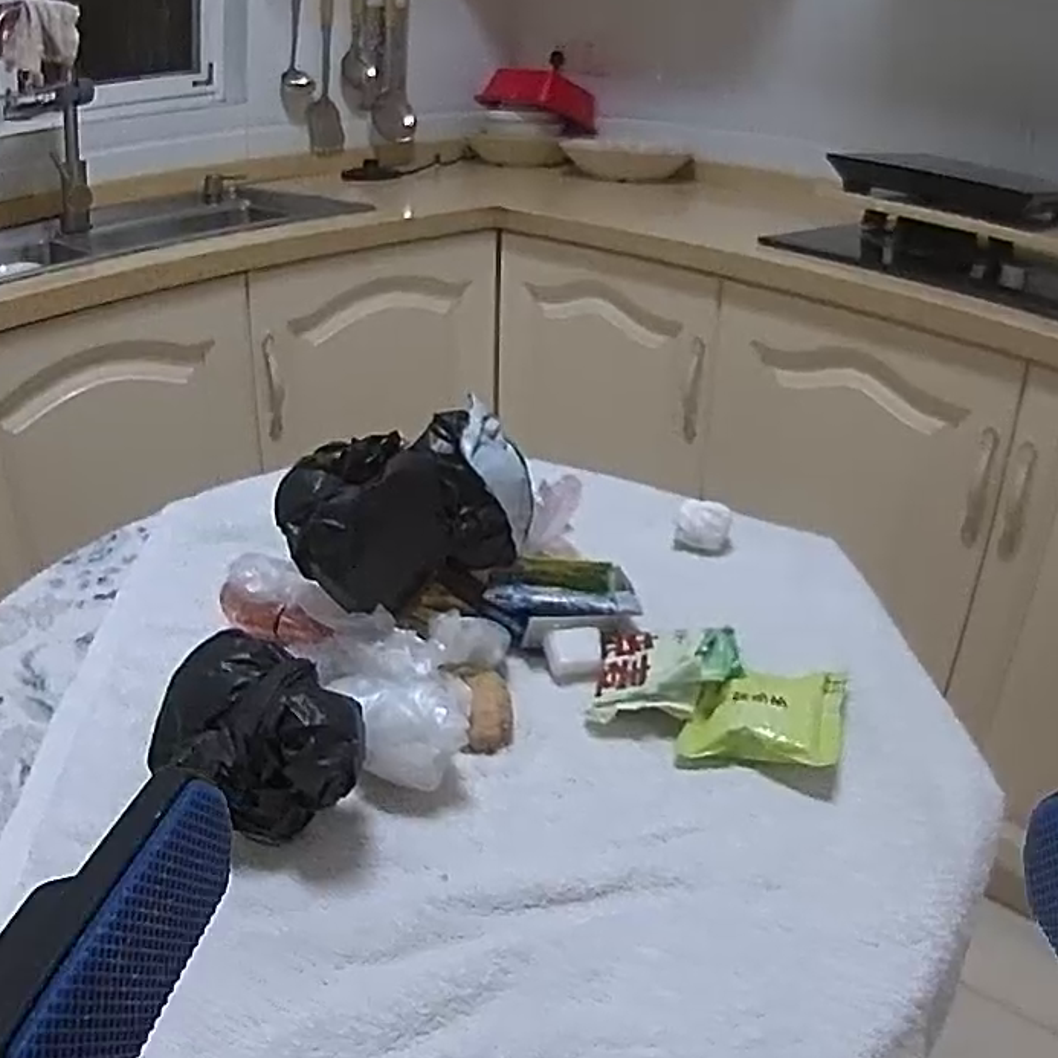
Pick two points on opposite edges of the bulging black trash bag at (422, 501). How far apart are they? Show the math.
Real size ≈ 13.6 cm
Edges: (293, 556), (521, 460)
Size in the image = √((521 − 293)² + (556 − 460)²) = 247 px
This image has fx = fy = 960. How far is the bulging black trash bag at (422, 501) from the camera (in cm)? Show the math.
Depth = focal length × real size ÷ size in the image = 960 × 13.6 ÷ 247 = 52.9 cm
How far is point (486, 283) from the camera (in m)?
1.42
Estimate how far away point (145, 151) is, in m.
1.45
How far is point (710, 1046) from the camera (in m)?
0.30
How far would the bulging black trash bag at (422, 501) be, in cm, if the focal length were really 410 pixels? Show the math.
Depth = focal length × real size ÷ size in the image = 410 × 13.6 ÷ 247 = 22.6 cm
